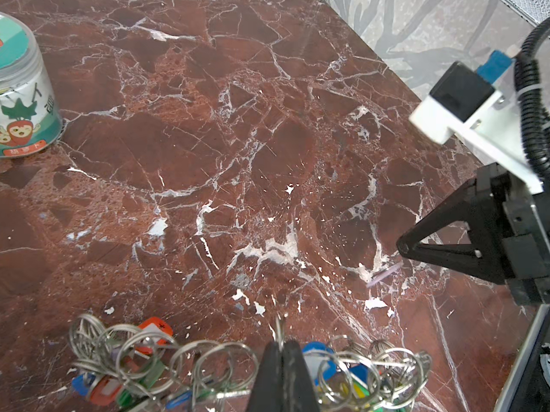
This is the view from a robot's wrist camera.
With pixel column 159, row 191 set to zero depth, pixel column 427, row 160 sits at 180 millimetres.
The camera is separated from pixel column 316, row 311 by 300 millimetres.
From where the picture was taken, pixel column 460, row 356 is about 326 millimetres away.
The depth of pixel column 433, row 185 is 460 millimetres.
